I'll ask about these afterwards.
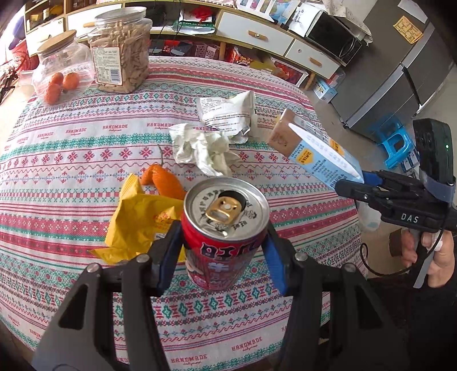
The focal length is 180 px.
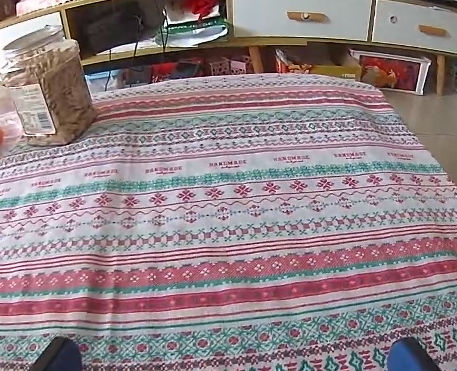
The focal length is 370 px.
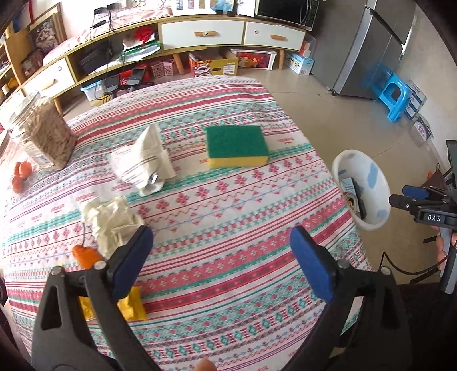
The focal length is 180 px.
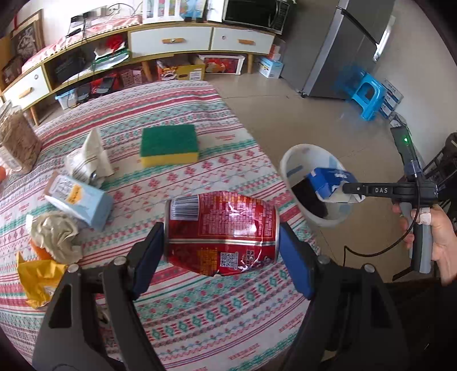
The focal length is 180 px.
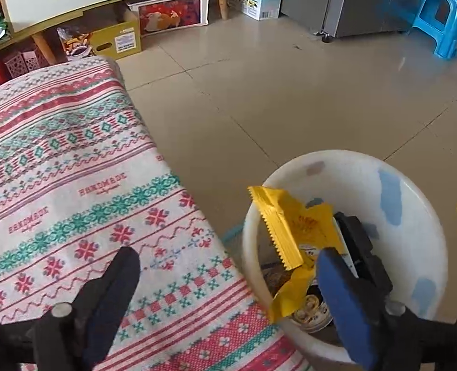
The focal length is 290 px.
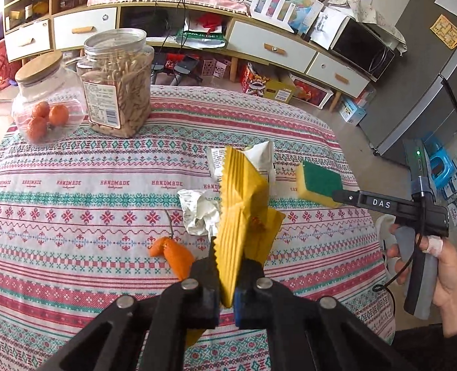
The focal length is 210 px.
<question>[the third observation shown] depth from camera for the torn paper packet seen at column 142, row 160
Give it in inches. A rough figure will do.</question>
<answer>8 in.</answer>
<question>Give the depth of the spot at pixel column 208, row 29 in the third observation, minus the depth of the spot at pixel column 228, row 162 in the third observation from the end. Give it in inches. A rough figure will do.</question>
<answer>16 in.</answer>
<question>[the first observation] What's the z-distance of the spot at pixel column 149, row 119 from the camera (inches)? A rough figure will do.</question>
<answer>9 in.</answer>
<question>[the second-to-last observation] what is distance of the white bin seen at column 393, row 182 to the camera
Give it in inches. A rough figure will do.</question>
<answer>10 in.</answer>
